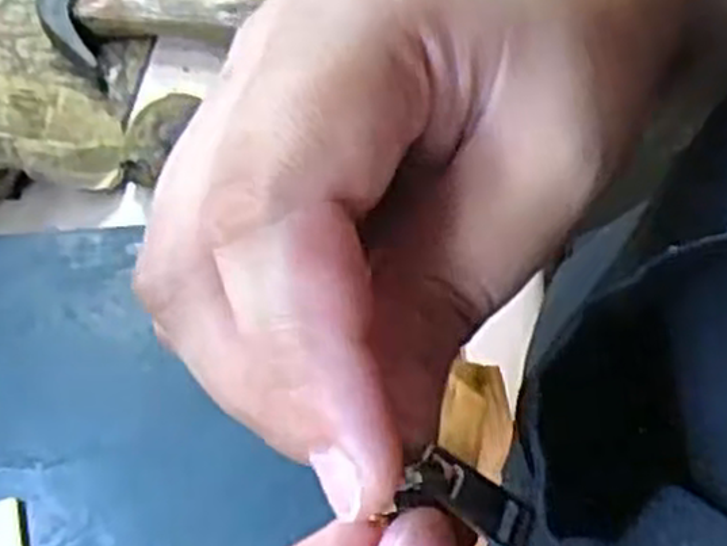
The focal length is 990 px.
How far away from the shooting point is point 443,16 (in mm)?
165

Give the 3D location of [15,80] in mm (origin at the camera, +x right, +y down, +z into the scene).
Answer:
(-149, -85, 464)

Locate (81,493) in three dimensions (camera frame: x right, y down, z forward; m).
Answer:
(-0.098, 0.078, 0.382)

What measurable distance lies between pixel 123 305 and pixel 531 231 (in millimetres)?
282

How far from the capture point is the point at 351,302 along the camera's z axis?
0.14 metres

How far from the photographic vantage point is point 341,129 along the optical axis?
0.15 metres

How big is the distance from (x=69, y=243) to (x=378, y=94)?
1.008 ft

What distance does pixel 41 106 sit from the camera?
18.16 inches

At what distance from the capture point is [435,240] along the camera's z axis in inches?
6.67

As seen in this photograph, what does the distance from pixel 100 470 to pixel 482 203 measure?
259 millimetres

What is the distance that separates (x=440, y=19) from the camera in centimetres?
16.5

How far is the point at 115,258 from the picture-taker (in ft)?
1.42

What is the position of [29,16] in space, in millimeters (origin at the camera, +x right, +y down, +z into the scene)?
(-163, -128, 523)

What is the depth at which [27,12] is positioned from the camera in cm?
52.6

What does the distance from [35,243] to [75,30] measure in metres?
0.12

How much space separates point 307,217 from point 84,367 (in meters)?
0.29

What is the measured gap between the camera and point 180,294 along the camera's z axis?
6.35 inches
